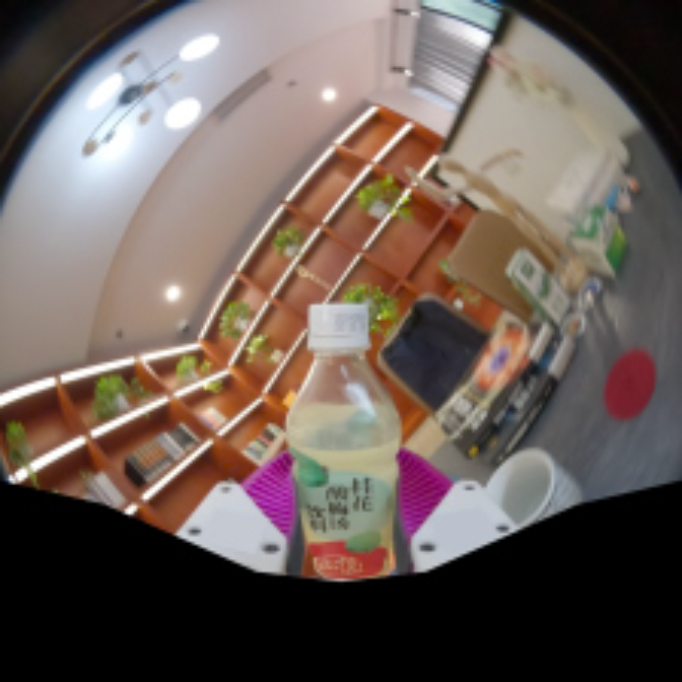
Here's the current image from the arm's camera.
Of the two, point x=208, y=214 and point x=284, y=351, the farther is point x=284, y=351.
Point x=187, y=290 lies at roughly 206 cm from the camera.
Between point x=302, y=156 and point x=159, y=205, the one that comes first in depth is point x=159, y=205.
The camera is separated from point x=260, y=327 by 243 cm.
